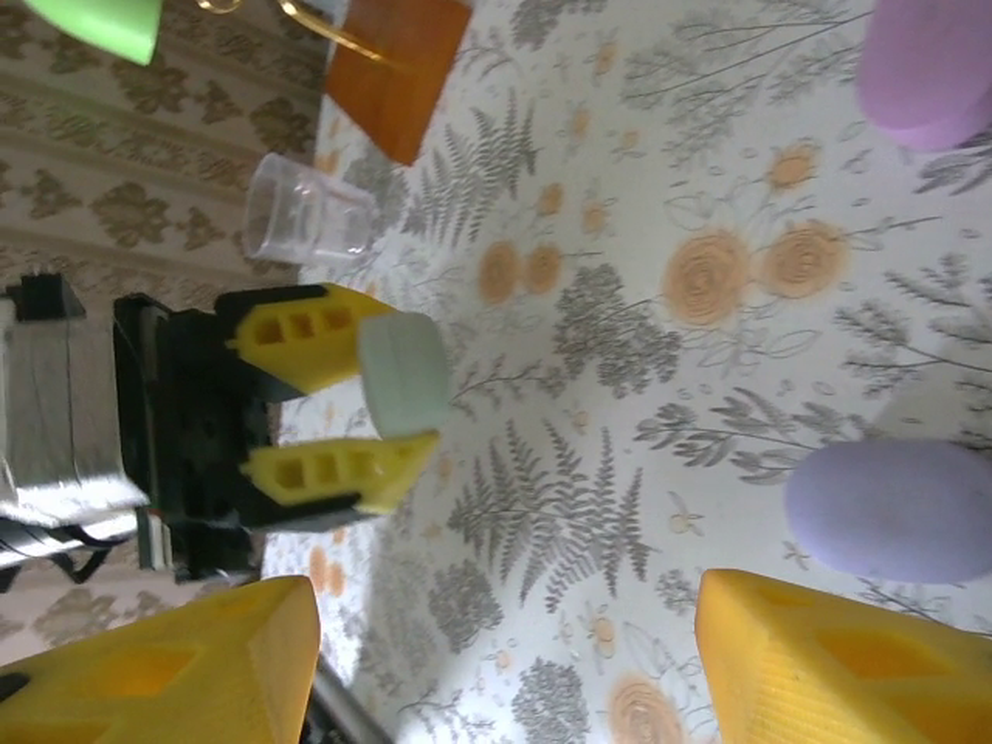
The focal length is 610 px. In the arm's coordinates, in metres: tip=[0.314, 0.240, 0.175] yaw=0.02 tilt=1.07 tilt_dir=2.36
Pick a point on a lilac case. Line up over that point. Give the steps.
Lilac case: pixel (924, 73)
Spot straight below the gripper: (870, 558)
Error right in the picture ≈ 0.038 m
Error up in the picture ≈ 0.138 m
Picture right, in the arm's axes = (cos(yaw), sin(yaw)) = (cos(0.02), sin(0.02)) = (1.000, 0.020)
Picture up, in the arm's axes = (-sin(yaw), cos(yaw)) = (-0.020, 1.000)
Move = error right × picture right + error up × picture up = 0.038 × (1.000, 0.020) + 0.138 × (-0.020, 1.000) = (0.035, 0.139) m
Goal = tip + move = (0.314, 0.240) + (0.035, 0.139) = (0.349, 0.379) m
Length of the move = √(0.035² + 0.139²) = 0.143 m
Lined up already (within 0.02 m)? 0.143 ≥ 0.02, so no
